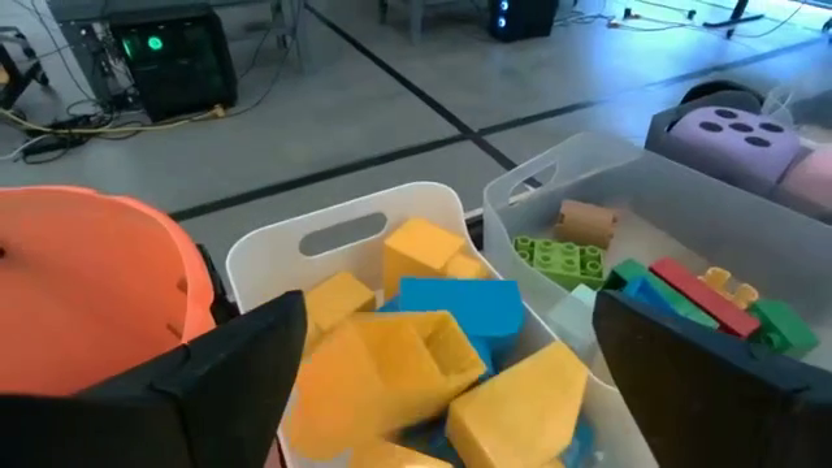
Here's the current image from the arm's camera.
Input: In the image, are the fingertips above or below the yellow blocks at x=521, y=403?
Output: Above.
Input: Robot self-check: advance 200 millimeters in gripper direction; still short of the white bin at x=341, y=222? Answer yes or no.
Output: No.
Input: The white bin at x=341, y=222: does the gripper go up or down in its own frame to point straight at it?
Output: Down.
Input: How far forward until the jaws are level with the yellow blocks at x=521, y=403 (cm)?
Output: 4.6 centimeters.
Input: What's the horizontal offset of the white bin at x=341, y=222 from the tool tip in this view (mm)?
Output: Left by 56 millimeters.
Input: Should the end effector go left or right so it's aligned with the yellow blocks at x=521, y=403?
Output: Right.
